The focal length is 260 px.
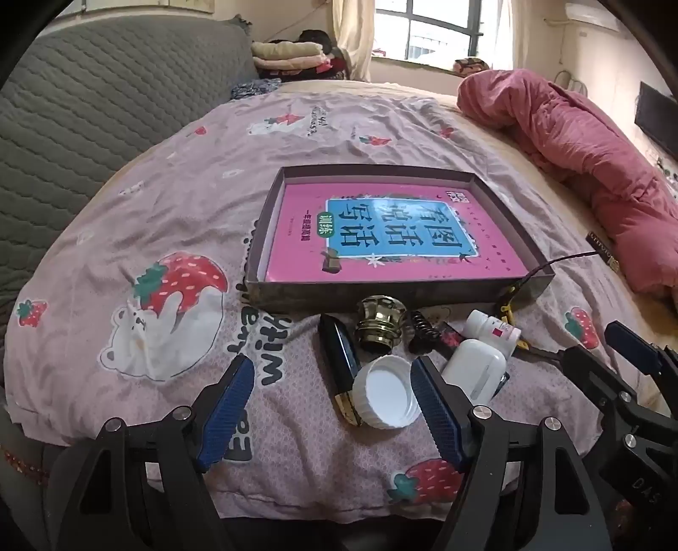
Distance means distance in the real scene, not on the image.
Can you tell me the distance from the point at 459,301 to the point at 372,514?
19.9 centimetres

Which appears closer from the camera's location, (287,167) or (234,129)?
(287,167)

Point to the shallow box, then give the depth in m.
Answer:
[523, 242], 0.251 m

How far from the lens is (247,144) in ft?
1.550

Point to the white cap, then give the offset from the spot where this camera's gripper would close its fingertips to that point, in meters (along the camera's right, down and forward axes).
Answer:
(384, 391), offset (0.033, 0.032, 0.032)

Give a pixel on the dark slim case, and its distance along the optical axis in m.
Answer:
[339, 360], 0.179 m

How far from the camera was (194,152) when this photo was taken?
454 millimetres

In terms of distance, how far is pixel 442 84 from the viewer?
78.99 inches

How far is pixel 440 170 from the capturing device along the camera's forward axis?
1.126 feet

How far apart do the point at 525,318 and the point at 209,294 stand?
12.06 inches

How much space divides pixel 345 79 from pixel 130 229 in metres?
2.459

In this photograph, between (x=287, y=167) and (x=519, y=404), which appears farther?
(x=287, y=167)

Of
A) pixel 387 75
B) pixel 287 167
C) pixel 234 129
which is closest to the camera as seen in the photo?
pixel 287 167

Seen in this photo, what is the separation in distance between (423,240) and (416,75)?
2.911m

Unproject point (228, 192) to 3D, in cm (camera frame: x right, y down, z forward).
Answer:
(-15.5, -14.3, 34.0)

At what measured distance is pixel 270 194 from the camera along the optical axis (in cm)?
28.9

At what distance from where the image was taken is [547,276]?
0.652 feet

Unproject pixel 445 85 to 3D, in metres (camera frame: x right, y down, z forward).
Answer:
(1.204, -2.228, 2.005)

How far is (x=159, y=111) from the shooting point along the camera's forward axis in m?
0.552

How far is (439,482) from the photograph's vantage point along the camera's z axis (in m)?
0.142
